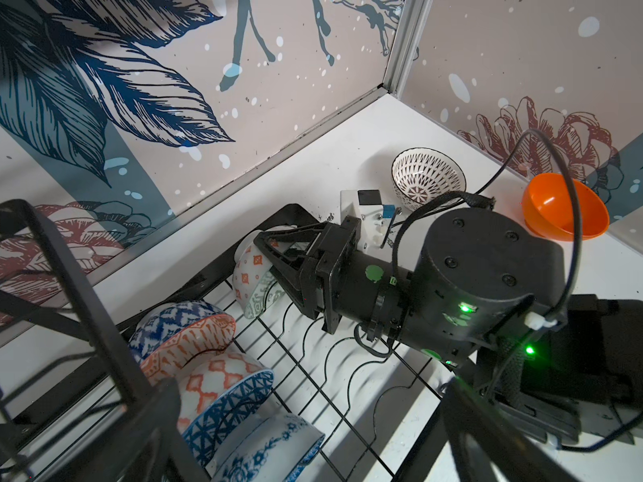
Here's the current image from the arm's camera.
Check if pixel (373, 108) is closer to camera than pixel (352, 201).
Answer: no
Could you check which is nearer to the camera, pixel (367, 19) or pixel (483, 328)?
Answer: Pixel (483, 328) sits closer.
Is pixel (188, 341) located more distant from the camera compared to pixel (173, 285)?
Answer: no
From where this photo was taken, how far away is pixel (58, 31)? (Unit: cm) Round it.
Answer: It's 23 cm away.
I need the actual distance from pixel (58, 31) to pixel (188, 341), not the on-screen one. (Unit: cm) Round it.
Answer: Around 29 cm, point to point.
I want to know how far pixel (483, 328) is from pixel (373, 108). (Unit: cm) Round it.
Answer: That's roughly 53 cm.
